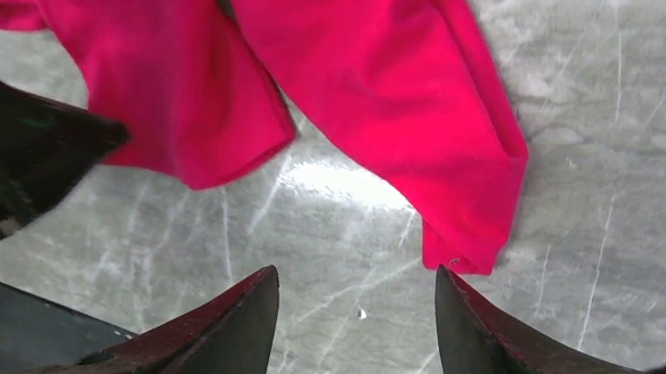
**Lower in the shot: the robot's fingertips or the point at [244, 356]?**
the point at [244, 356]

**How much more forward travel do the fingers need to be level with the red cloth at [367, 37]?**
~3.5 in

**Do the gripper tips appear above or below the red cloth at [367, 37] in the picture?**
below

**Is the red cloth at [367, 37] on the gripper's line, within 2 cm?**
no

